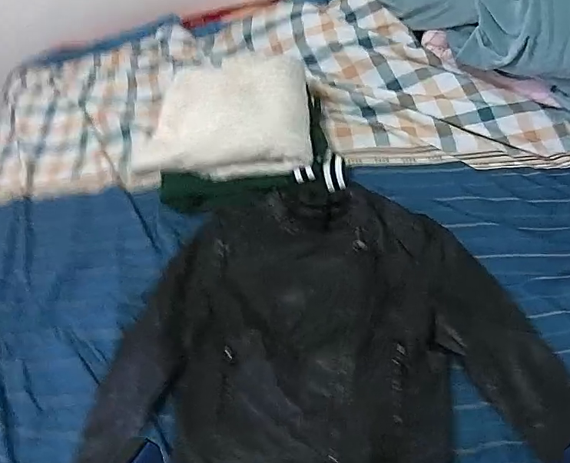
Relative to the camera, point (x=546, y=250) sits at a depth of 68 cm.
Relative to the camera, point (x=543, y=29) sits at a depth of 67 cm.
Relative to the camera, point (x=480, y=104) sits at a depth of 84 cm.
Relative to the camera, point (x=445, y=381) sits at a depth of 58 cm.
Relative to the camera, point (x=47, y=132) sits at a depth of 106 cm.
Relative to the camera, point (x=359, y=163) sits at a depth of 83 cm.
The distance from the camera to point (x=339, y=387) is 60 cm.
